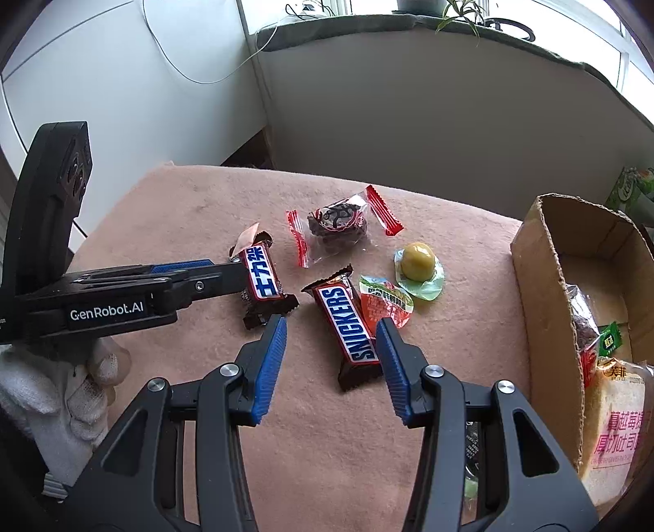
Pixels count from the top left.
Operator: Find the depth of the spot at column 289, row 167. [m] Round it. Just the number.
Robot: 0.85
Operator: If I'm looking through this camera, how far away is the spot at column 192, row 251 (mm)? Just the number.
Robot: 231
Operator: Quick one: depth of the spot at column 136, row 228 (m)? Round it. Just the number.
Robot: 0.28
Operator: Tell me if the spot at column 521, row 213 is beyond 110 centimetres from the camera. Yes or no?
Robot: No.
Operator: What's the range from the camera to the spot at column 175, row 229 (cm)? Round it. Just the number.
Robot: 26
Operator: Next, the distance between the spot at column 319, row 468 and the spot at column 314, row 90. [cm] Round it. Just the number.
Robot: 75
